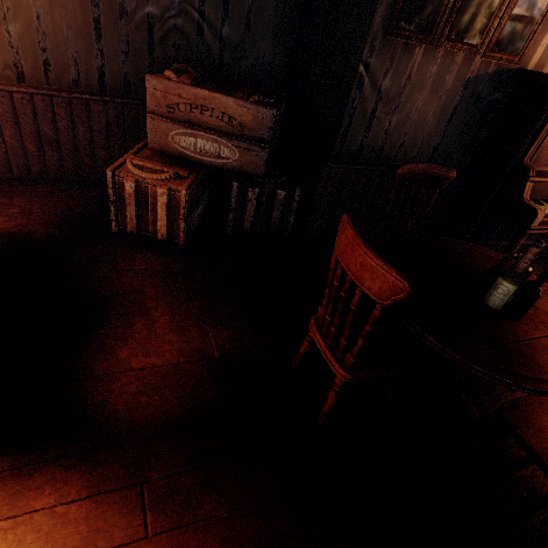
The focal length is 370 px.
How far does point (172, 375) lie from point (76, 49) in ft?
10.0

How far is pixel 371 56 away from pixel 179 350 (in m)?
2.73

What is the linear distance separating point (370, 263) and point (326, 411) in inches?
40.0

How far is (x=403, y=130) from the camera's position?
3.66 meters

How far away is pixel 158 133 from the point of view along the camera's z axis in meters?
3.37

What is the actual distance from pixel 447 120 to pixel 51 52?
3.67 metres

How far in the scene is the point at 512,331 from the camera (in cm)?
211

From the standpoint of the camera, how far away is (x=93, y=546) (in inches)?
61.7

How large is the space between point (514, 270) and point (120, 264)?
281 cm

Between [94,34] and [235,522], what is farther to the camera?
[94,34]

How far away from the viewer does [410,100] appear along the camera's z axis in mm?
3486

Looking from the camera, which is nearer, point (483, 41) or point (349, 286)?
point (349, 286)

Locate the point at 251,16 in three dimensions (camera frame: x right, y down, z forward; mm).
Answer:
(-216, -2448, 3810)

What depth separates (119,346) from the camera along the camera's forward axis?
2469 mm

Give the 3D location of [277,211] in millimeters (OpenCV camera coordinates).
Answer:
(31, -595, 3705)

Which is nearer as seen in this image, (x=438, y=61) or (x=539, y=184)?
(x=438, y=61)

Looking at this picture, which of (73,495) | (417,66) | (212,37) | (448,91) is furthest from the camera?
(212,37)

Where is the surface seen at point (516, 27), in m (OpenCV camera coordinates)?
(2.06, -2.08, 3.37)

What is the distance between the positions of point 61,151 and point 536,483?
4874mm

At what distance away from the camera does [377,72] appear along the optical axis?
10.6 ft

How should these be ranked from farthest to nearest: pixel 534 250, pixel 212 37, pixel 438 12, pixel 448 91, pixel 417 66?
pixel 212 37 → pixel 448 91 → pixel 417 66 → pixel 438 12 → pixel 534 250

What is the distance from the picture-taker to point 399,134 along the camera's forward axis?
3668mm

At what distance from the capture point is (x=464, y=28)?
321 centimetres
